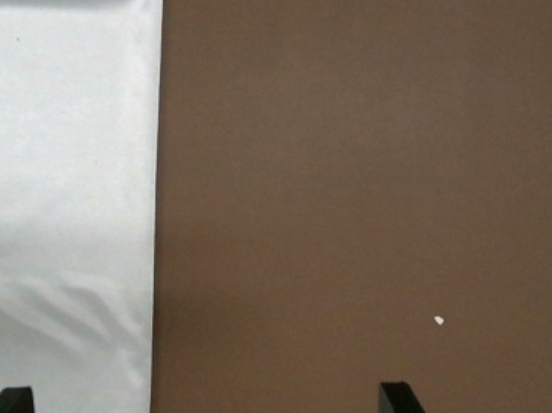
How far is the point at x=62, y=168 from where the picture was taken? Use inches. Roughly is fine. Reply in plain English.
Looking through the camera, the point at x=62, y=168 is about 23 inches away.
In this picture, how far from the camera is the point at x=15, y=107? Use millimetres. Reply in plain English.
The point at x=15, y=107 has a depth from the camera of 581 millimetres.
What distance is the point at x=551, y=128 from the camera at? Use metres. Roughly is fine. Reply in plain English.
Seen from the camera, the point at x=551, y=128 lies at a depth of 0.62 metres.
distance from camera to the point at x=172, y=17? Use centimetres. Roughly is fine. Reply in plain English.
The point at x=172, y=17 lies at roughly 59 centimetres from the camera.
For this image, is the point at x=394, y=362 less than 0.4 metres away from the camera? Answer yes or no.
no
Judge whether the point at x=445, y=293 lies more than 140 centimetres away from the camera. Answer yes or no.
no
